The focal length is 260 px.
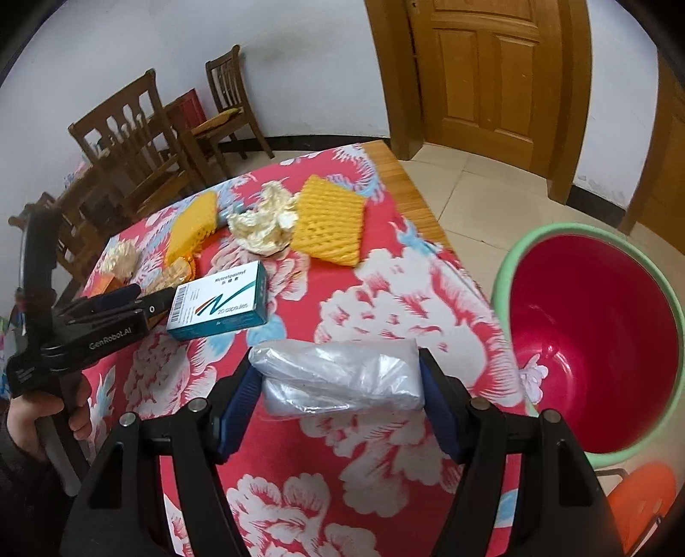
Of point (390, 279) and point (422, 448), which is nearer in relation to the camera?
point (422, 448)

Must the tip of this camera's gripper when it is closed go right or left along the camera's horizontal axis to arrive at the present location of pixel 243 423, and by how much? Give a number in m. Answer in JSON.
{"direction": "left", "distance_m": 0.036}

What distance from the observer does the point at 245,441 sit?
0.448 ft

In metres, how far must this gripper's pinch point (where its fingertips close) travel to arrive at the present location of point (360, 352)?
0.03

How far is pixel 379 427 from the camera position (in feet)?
0.43

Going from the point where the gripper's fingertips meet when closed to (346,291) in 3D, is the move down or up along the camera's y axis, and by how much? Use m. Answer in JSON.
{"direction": "up", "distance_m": 0.031}

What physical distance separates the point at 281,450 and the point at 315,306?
0.336ft

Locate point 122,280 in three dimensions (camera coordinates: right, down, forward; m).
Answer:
(-0.293, -0.004, 0.264)

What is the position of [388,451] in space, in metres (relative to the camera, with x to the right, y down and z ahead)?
(0.026, 0.091, 0.120)

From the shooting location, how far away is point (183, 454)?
0.05m

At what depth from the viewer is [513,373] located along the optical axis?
0.13m

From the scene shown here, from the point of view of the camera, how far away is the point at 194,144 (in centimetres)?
109.4

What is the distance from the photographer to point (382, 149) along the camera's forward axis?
326mm

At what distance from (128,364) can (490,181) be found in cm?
143.0

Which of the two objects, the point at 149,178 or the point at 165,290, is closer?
the point at 165,290

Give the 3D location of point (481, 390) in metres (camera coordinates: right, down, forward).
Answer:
(0.082, 0.062, 0.128)

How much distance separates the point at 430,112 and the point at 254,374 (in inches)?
63.46

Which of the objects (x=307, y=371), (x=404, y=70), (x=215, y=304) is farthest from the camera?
(x=404, y=70)

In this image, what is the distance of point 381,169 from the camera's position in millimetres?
291

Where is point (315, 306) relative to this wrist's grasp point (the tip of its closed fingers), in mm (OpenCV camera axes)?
(-20, -20, 60)

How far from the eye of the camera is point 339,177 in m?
0.29

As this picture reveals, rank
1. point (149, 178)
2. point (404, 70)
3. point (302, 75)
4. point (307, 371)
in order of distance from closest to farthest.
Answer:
1. point (307, 371)
2. point (149, 178)
3. point (404, 70)
4. point (302, 75)

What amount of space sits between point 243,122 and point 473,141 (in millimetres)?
1434

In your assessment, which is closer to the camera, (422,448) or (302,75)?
(422,448)

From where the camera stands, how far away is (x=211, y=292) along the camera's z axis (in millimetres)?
193

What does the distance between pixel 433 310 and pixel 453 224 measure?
924 mm

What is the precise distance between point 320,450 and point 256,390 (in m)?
0.06
